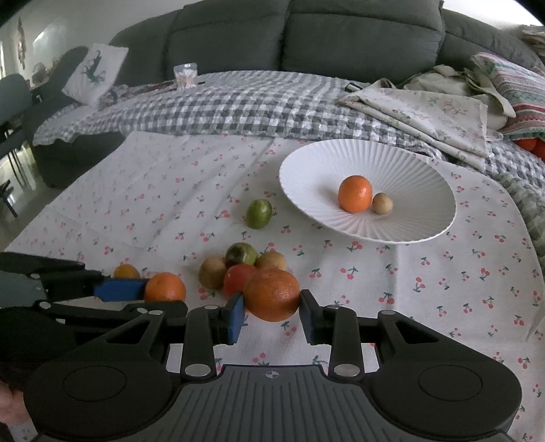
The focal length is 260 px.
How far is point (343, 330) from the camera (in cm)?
7.8
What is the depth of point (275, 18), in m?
0.738
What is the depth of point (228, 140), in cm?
45.4
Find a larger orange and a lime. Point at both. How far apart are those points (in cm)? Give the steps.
Larger orange: at (354, 190), depth ≈ 26.4 cm
Lime: at (260, 210), depth ≈ 26.5 cm
Difference across the image ≈ 10.5 cm
Depth difference = 26.5 - 26.4 = 0.1 cm
Straight-line distance = √(difference across the image² + depth difference²) = √(10.5² + 0.1²) = 10.5 cm
